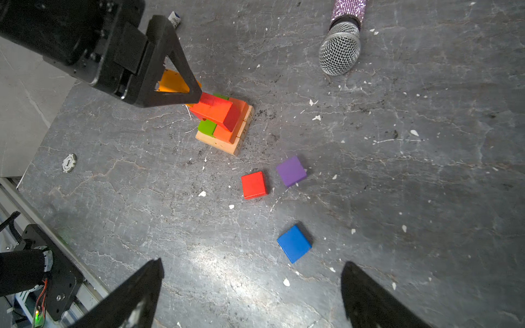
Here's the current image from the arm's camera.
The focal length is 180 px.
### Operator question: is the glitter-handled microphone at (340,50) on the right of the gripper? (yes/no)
yes

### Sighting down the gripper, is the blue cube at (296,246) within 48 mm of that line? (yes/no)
no

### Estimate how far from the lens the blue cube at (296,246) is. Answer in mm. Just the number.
213

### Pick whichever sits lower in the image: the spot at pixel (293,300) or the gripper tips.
the spot at pixel (293,300)

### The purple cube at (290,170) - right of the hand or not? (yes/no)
yes

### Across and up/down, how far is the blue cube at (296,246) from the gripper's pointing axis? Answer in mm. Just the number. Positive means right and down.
[+54, +89]

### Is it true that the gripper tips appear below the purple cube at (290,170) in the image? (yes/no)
yes

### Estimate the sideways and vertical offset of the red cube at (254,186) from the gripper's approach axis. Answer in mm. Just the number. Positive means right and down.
[+6, +48]

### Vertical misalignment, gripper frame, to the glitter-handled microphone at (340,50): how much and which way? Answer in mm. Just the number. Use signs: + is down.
-103

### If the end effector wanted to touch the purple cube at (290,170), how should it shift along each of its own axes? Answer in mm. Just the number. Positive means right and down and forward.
[+53, +25, +145]

